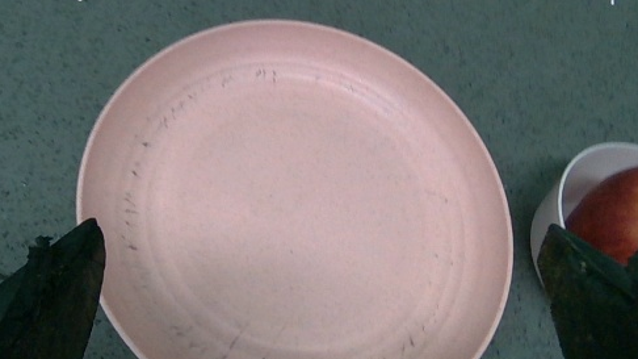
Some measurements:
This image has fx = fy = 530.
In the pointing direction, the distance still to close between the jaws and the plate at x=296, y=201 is 15.3 cm.
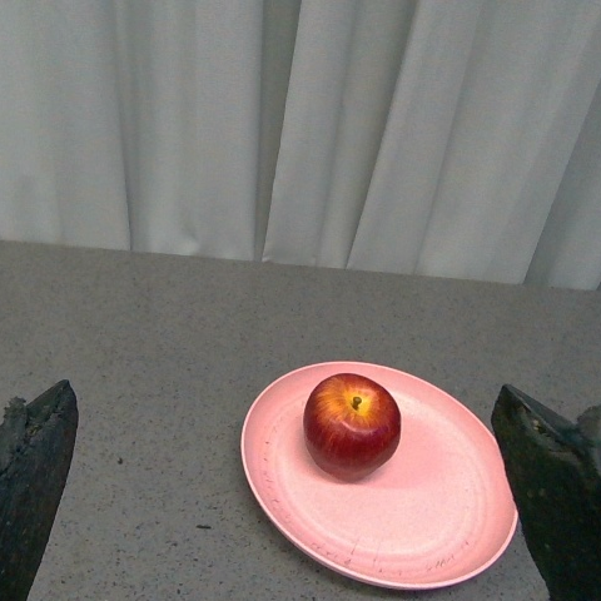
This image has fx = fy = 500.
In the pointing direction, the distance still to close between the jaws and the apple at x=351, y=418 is 21.6 cm.
